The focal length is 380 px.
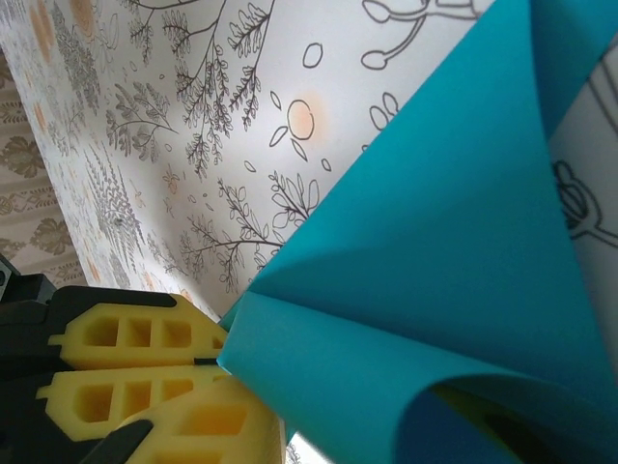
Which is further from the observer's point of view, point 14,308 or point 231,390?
point 14,308

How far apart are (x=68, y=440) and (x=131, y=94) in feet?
0.440

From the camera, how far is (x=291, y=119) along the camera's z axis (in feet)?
0.281

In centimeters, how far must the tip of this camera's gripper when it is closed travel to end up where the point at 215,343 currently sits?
5.8

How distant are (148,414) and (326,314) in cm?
3.9

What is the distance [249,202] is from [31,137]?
699 mm

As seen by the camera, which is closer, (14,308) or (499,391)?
(499,391)

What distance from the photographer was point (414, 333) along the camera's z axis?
7.0 cm

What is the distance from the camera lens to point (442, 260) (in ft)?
0.201

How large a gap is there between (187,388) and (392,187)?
0.102m

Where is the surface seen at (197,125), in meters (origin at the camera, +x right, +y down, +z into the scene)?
(-0.038, -0.035, 0.123)

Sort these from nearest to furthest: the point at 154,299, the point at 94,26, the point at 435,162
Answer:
the point at 435,162
the point at 154,299
the point at 94,26

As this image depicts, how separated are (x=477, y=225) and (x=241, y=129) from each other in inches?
2.76

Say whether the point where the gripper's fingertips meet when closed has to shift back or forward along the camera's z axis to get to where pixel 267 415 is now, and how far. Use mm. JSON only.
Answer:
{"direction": "back", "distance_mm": 29}

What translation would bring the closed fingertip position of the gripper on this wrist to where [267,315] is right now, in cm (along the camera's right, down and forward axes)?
(-1.1, -1.6, -0.5)

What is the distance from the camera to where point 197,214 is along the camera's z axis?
0.486 feet

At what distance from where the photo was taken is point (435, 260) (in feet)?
0.204

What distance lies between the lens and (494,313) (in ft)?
0.189

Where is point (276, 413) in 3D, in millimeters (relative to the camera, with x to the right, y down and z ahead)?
(-6, 31, 63)

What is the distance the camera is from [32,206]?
641 millimetres

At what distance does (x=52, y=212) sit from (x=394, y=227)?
763 mm

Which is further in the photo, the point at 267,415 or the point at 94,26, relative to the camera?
the point at 94,26

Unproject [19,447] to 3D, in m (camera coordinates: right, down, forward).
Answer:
(-0.076, 0.056, 0.097)

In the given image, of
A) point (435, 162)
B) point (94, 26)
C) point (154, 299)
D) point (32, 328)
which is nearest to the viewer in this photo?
point (435, 162)

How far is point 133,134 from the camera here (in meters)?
0.181

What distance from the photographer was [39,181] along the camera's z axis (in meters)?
0.642

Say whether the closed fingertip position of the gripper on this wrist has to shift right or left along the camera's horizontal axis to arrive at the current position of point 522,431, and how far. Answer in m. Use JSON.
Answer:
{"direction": "right", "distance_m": 0.032}
